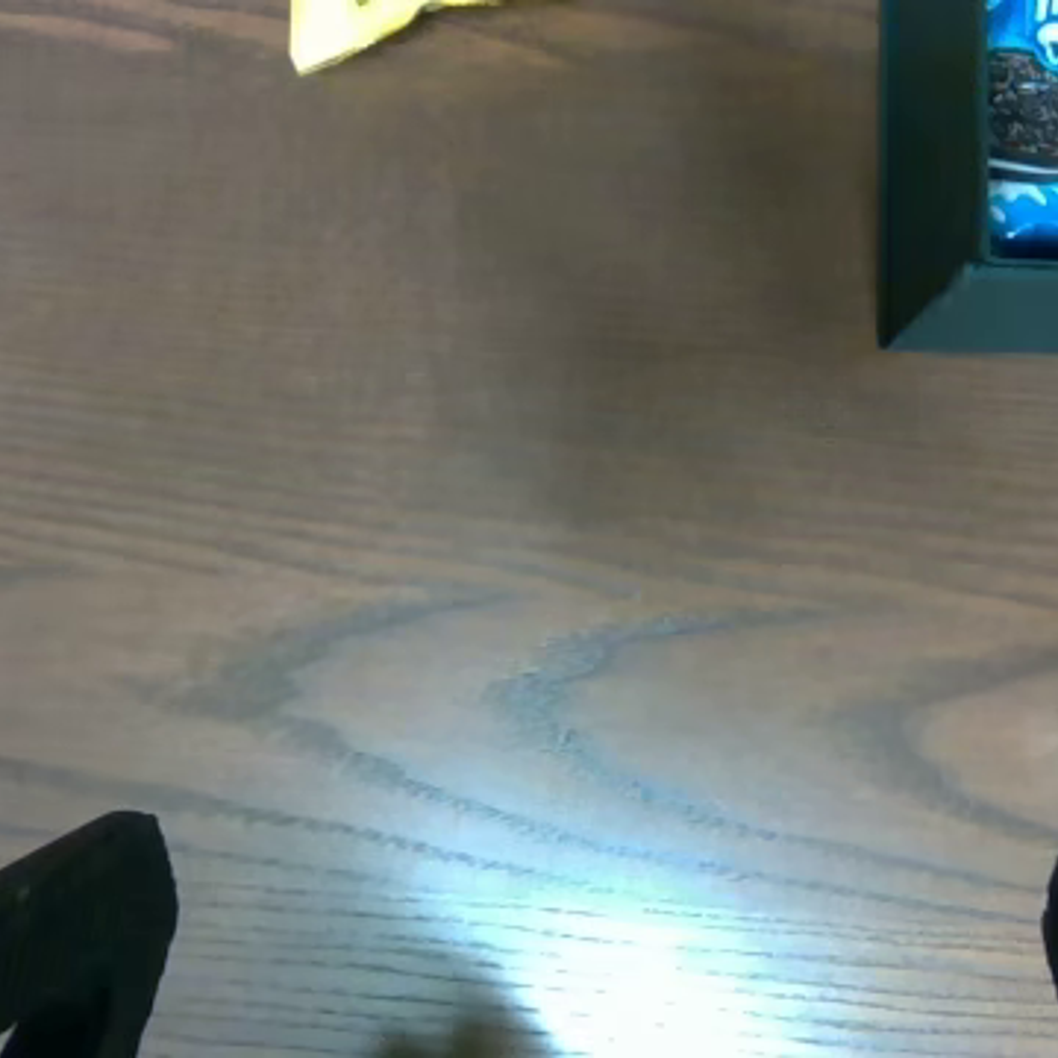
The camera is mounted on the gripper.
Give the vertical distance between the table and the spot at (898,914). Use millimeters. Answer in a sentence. Its height is 0 millimeters.
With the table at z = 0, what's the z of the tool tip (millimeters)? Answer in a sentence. The drop is 212 millimeters.
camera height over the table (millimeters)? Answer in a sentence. It's 310 millimeters up.
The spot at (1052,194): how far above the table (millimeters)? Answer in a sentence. It's 56 millimeters up.
